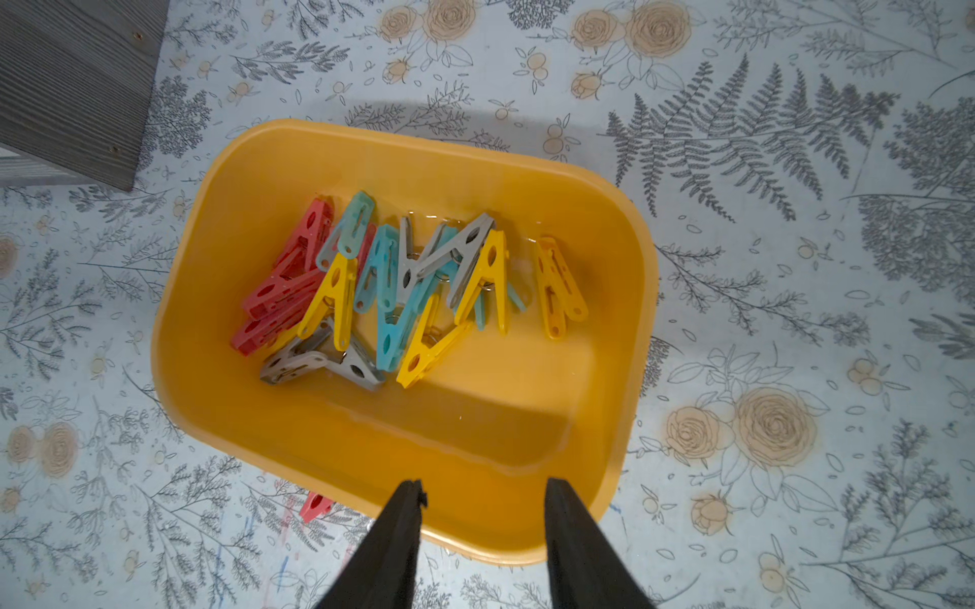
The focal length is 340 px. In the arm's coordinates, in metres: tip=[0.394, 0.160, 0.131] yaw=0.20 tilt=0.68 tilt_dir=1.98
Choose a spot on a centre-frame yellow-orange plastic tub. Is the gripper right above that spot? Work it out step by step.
Centre-frame yellow-orange plastic tub: at (519, 413)
Spot straight below the gripper: (517, 434)
Offset right in the image ≈ 0.001 m
Offset up in the image ≈ 0.012 m
Image right, in the arm's axes = (cos(yaw), sin(yaw)) = (cos(0.20), sin(0.20)) = (0.980, 0.199)
Image up, in the arm's axes = (-sin(yaw), cos(yaw)) = (-0.199, 0.980)
Move = offset right · image right + offset up · image up = 0.001 · (0.980, 0.199) + 0.012 · (-0.199, 0.980) = (-0.001, 0.012) m
Goal = tip + move = (0.394, 0.160) + (-0.001, 0.012) = (0.393, 0.172) m
Length of the move = √((-0.001)² + 0.012²) = 0.012 m
Lined up (within 0.02 m)? 0.012 < 0.02, so yes
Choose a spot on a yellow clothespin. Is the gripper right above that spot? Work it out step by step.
Yellow clothespin: at (489, 271)
Spot straight below the gripper: (517, 434)
Offset right in the image ≈ -0.013 m
Offset up in the image ≈ 0.088 m
Image right, in the arm's axes = (cos(yaw), sin(yaw)) = (cos(0.20), sin(0.20)) = (0.980, 0.199)
Image up, in the arm's axes = (-sin(yaw), cos(yaw)) = (-0.199, 0.980)
Move = offset right · image right + offset up · image up = -0.013 · (0.980, 0.199) + 0.088 · (-0.199, 0.980) = (-0.030, 0.084) m
Goal = tip + move = (0.394, 0.160) + (-0.030, 0.084) = (0.364, 0.244) m
Length of the move = √((-0.030)² + 0.084²) = 0.089 m
Lined up (within 0.02 m)? 0.089 ≥ 0.02, so no
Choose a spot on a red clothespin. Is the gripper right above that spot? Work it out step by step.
Red clothespin: at (310, 510)
Spot straight below the gripper: (517, 434)
Offset right in the image ≈ -0.129 m
Offset up in the image ≈ -0.045 m
Image right, in the arm's axes = (cos(yaw), sin(yaw)) = (cos(0.20), sin(0.20)) = (0.980, 0.199)
Image up, in the arm's axes = (-sin(yaw), cos(yaw)) = (-0.199, 0.980)
Move = offset right · image right + offset up · image up = -0.129 · (0.980, 0.199) + (-0.045) · (-0.199, 0.980) = (-0.117, -0.070) m
Goal = tip + move = (0.394, 0.160) + (-0.117, -0.070) = (0.277, 0.090) m
Length of the move = √((-0.117)² + (-0.070)²) = 0.136 m
Lined up (within 0.02 m)? 0.136 ≥ 0.02, so no
